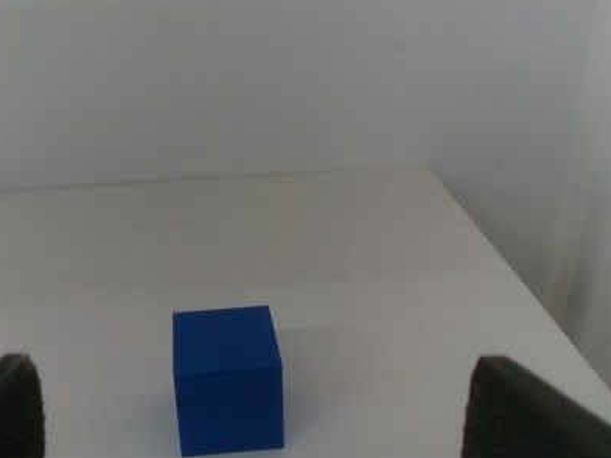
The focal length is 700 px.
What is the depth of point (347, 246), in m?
0.525
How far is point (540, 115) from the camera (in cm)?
63.9
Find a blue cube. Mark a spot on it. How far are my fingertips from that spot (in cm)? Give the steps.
Where the fingertips would meet: at (252, 407), depth ≈ 11.9 cm
Blue cube: at (227, 378), depth ≈ 31.4 cm
Ahead = object depth − fingertip depth = 31.4 − 11.9 = 19.5 cm
Right of the fingertips ≈ 0.1 cm
Down from the fingertips ≈ 4.0 cm
Distance = √(ahead² + right² + down²) = √(19.5² + 0.1² + 4.0²) = 19.9 cm
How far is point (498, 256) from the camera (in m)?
0.500
